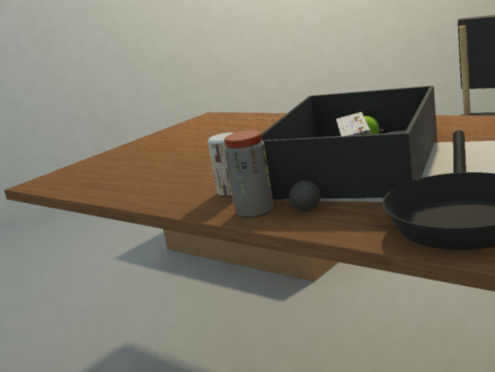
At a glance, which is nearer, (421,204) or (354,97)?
(421,204)

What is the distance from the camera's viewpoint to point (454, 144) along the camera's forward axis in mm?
1190

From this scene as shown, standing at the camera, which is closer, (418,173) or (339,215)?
(339,215)

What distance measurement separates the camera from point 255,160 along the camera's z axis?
1138 millimetres

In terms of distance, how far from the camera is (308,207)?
113.8cm

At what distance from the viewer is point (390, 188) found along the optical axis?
3.765ft

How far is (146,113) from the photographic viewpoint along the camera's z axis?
3.704 metres

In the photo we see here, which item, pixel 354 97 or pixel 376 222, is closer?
pixel 376 222

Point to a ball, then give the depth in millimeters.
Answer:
(305, 196), 1130 millimeters

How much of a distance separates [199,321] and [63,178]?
2.814 ft

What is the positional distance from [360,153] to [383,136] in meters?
0.054

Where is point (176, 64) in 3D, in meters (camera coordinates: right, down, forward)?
(-0.412, -0.704, 3.660)

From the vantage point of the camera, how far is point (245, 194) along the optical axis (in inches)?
45.49

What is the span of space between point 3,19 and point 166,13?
2.894 feet

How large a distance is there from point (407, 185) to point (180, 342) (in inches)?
51.55

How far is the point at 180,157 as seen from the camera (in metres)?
1.676

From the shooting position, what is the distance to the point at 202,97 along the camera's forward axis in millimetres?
3743

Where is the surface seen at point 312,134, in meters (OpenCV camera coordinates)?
(0.160, -0.127, 1.556)
